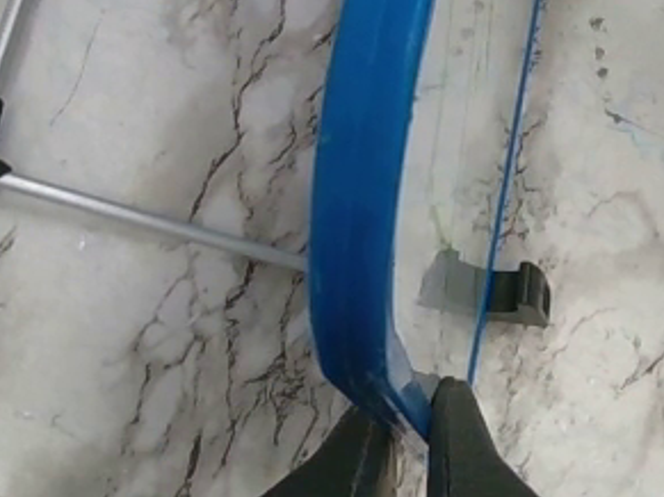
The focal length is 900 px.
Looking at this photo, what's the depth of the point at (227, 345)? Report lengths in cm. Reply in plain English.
The point at (227, 345) sits about 26.1 centimeters away.
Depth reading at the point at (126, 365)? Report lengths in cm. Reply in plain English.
Roughly 25.3 centimeters.
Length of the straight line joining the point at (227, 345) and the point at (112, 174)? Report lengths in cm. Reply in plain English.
About 5.8 centimeters, straight-line.
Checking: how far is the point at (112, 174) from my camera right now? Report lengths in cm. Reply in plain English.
26.3 centimeters from the camera.
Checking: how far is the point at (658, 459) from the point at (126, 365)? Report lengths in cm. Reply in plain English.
About 17.3 centimeters, straight-line.
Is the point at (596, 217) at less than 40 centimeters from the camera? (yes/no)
yes
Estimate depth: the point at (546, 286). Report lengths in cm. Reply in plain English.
Depth: 27.5 centimeters.
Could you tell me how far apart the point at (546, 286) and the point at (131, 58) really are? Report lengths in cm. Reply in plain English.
I get 14.1 centimeters.
